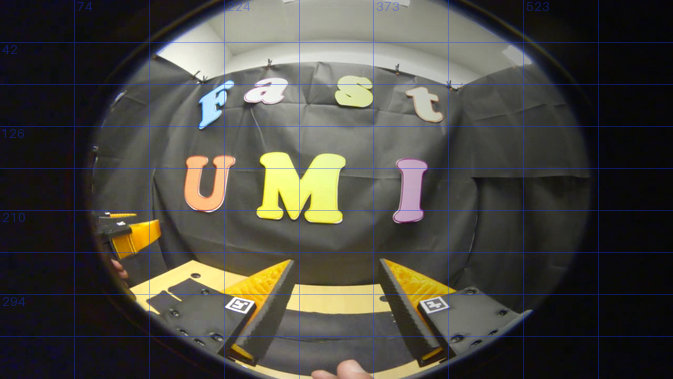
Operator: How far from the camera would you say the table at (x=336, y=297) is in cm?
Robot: Around 56.4 cm
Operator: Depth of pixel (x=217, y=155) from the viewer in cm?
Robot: Around 61.4 cm
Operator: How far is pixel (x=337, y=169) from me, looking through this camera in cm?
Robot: Around 71.3 cm
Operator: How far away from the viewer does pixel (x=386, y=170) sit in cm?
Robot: Around 72.4 cm
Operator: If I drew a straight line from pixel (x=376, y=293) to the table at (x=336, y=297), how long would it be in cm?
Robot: Around 17.1 cm
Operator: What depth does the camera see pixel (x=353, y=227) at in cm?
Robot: Around 69.3 cm
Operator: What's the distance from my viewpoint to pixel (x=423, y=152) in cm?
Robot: Around 73.6 cm
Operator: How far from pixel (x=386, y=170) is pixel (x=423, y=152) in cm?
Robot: Around 23.4 cm
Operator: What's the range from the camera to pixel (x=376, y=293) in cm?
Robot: Around 59.1 cm
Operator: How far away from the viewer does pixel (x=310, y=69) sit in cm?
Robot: Around 72.8 cm
